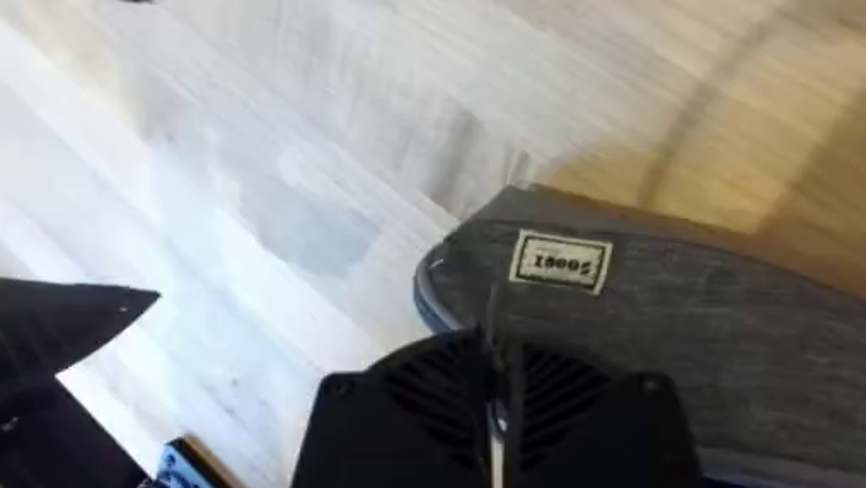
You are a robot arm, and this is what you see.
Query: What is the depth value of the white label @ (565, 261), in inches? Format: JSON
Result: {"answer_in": 9.0}
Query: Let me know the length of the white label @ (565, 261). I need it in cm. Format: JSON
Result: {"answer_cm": 3.4}
